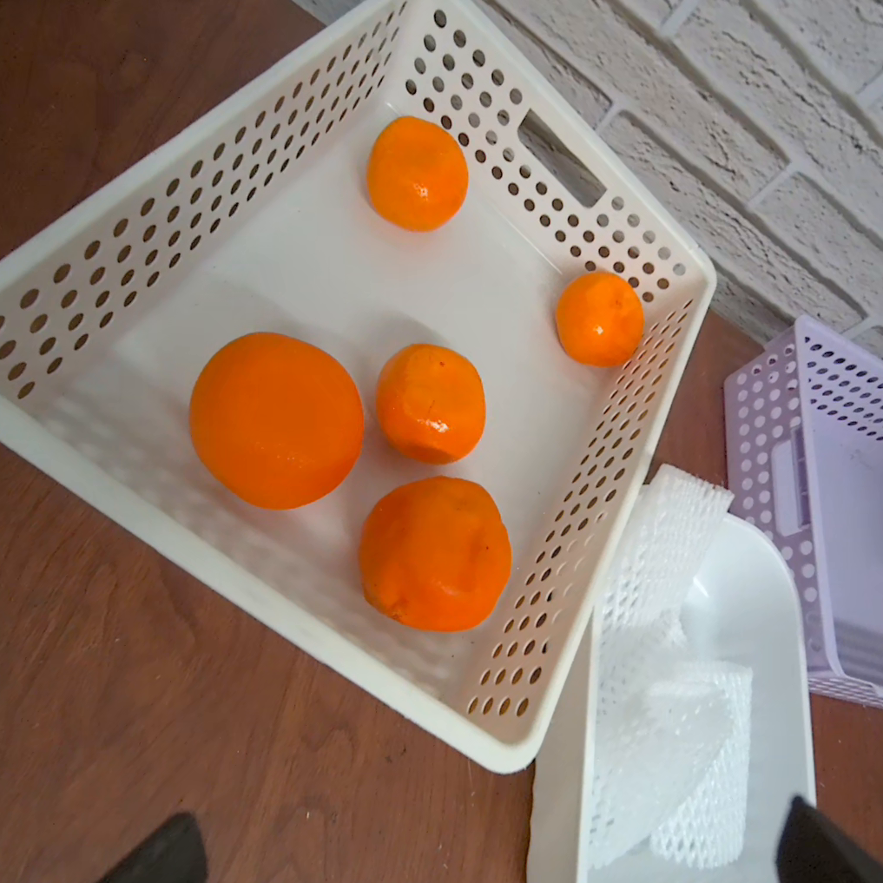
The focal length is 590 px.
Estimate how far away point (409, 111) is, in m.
0.400
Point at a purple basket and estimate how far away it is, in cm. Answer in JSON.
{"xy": [866, 470], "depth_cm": 57.1}
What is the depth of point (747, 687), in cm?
33.0
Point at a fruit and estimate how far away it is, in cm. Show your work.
Pixel: (419, 169)
Opposite edges: (370, 159), (466, 191)
Span in pixels = √((466 - 370)² + (191 - 159)²) = 101 px
Physical span ≈ 5.9 cm
Distance from the camera = focal length · physical span / span in pixels = 590 · 5.9 / 101 = 34.5 cm
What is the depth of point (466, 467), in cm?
35.5
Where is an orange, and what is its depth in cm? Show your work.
Pixel: (275, 398)
Opposite edges: (217, 478), (335, 360)
Span in pixels = √((335 - 217)² + (478 - 360)²) = 167 px
Physical span ≈ 7.3 cm
Distance from the camera = focal length · physical span / span in pixels = 590 · 7.3 / 167 = 25.8 cm
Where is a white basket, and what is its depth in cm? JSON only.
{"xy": [234, 238], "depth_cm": 32.3}
